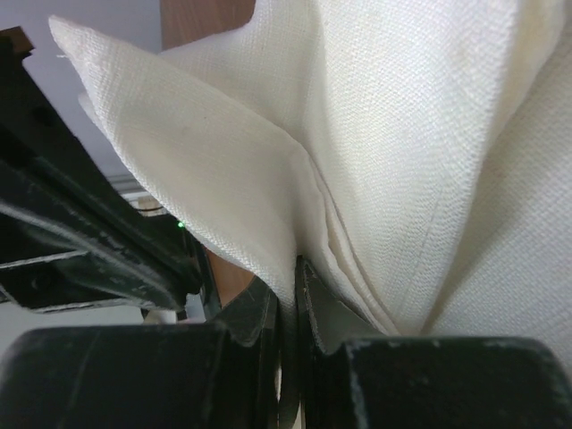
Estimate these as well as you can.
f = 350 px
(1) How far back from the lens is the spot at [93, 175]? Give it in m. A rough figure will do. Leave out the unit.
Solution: 0.12
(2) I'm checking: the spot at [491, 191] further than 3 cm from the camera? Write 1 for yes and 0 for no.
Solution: 1
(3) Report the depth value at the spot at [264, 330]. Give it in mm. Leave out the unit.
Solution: 72
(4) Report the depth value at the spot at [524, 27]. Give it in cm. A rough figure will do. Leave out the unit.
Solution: 6
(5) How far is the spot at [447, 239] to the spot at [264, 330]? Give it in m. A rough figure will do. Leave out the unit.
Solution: 0.05
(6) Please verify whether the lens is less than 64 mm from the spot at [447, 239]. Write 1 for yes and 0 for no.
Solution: 0
